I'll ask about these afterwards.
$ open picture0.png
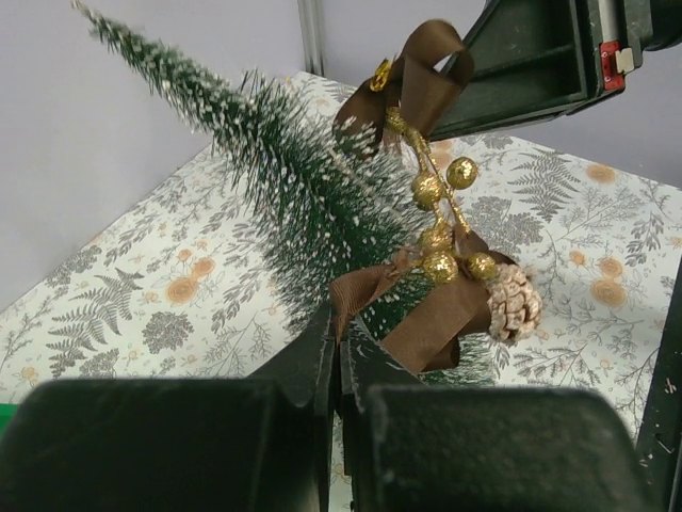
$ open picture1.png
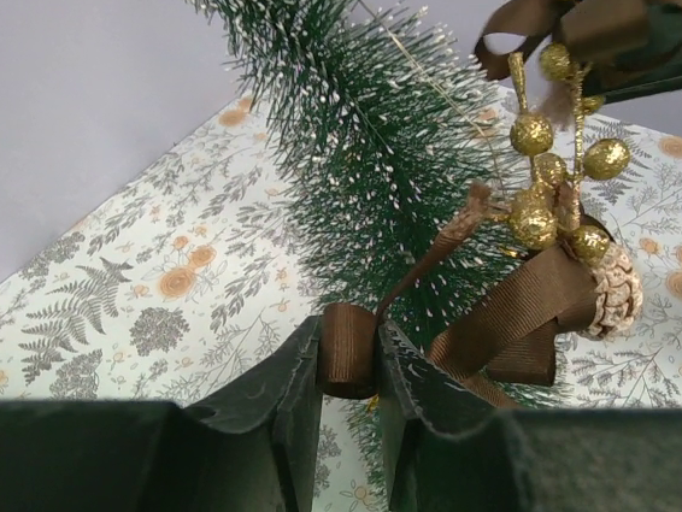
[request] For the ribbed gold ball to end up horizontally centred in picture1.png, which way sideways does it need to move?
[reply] Left
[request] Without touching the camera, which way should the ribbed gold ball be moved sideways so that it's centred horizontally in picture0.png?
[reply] Left
